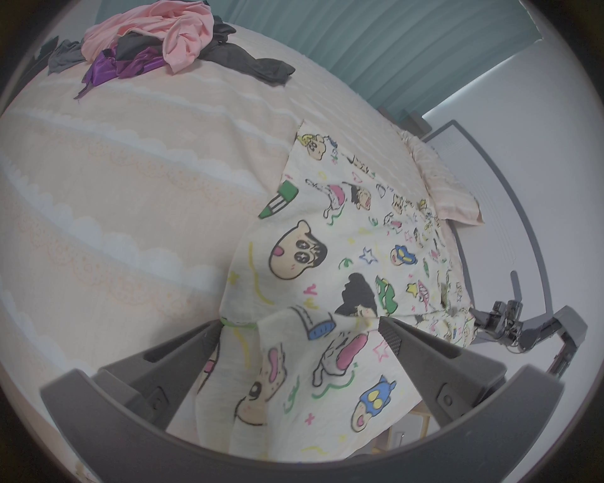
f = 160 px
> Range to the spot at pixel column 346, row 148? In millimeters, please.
I'd estimate 253 mm.
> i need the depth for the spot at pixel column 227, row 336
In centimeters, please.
Estimated at 7.2 cm.
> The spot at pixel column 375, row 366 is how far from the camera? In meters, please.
0.108 m from the camera.
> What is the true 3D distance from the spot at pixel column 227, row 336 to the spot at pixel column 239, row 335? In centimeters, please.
They're about 0.6 cm apart.
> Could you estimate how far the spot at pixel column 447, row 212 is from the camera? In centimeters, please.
59.2 cm from the camera.
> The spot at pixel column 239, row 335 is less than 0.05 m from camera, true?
no
